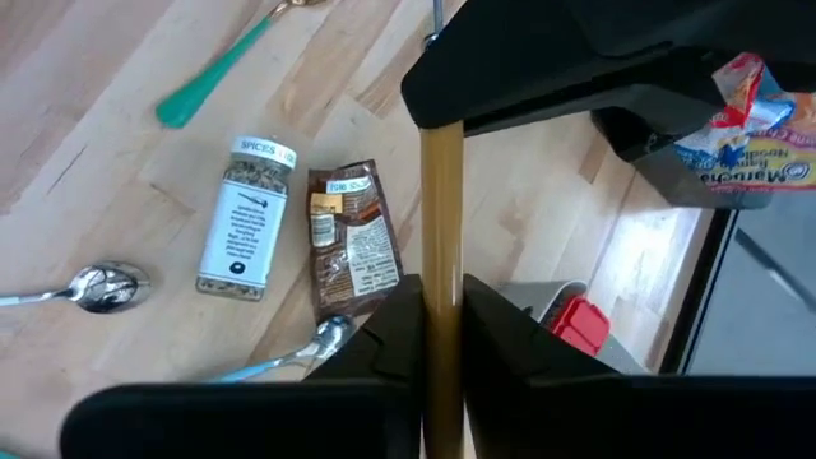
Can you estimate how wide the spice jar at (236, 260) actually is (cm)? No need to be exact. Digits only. 4
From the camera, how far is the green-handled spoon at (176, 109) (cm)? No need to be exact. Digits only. 29
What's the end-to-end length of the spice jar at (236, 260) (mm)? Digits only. 105
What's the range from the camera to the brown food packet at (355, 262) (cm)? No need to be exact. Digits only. 33
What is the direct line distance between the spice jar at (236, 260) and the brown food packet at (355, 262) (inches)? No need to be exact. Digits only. 4
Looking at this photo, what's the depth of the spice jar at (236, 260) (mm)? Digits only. 267
